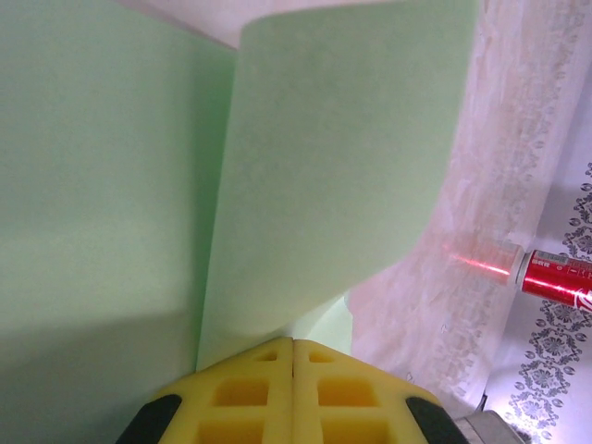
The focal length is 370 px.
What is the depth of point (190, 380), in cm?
6.9
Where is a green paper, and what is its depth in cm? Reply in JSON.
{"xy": [348, 92], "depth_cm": 6.8}
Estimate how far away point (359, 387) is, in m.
0.07
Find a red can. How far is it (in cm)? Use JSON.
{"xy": [558, 277], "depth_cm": 49.1}
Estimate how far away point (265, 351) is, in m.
0.08
